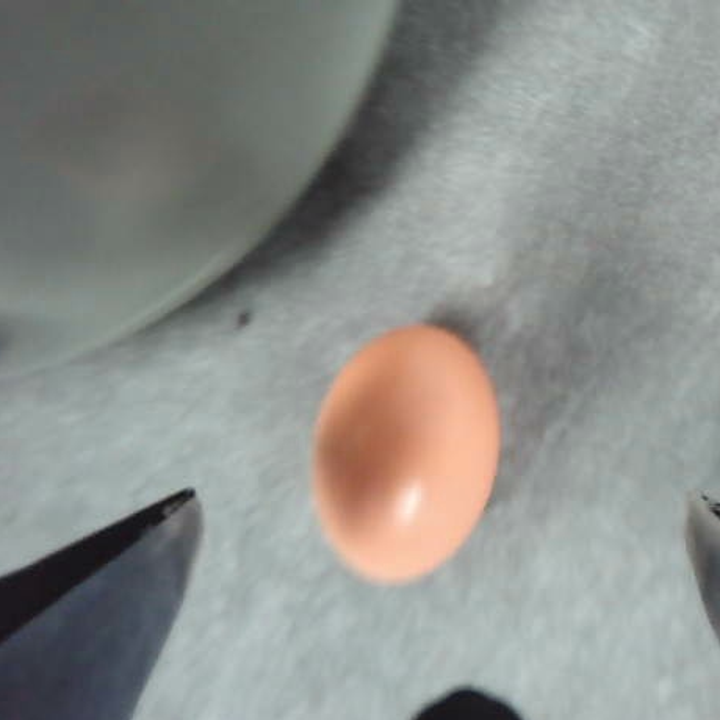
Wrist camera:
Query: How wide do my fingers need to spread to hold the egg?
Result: approximately 43 mm
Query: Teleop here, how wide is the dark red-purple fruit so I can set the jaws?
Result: not in view
